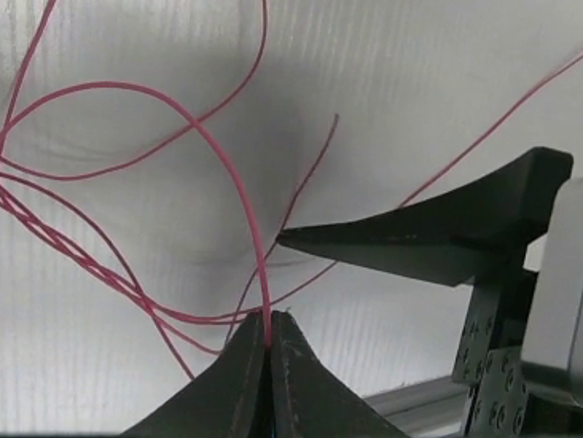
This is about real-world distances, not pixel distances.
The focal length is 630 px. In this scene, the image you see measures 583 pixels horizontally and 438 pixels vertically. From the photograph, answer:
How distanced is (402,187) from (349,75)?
0.066m

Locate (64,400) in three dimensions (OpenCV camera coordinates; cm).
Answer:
(-9.1, 7.2, 23.7)

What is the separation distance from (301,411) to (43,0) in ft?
0.511

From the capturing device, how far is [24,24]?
0.600ft

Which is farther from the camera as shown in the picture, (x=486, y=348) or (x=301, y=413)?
(x=486, y=348)

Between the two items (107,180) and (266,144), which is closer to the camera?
(107,180)

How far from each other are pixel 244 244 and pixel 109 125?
0.254 feet

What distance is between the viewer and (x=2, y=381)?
21.9 centimetres

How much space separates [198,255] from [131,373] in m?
0.057

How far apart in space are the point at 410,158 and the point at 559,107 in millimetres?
106

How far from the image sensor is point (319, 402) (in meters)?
0.085

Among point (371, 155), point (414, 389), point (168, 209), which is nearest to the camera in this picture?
point (168, 209)

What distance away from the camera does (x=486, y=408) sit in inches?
6.94

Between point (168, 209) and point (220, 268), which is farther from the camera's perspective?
point (220, 268)

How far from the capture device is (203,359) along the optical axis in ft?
0.881

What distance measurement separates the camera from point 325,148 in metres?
0.264

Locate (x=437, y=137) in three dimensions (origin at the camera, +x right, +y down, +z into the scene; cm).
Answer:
(6.7, -3.8, 29.8)

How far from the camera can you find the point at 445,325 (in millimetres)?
359

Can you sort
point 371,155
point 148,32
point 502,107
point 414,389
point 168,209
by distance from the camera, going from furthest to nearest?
1. point 414,389
2. point 502,107
3. point 371,155
4. point 168,209
5. point 148,32

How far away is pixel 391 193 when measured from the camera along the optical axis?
0.967ft

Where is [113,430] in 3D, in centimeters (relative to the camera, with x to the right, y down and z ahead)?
(-7.7, 9.1, 25.6)

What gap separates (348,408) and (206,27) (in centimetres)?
16.5

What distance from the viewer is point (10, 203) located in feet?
0.650
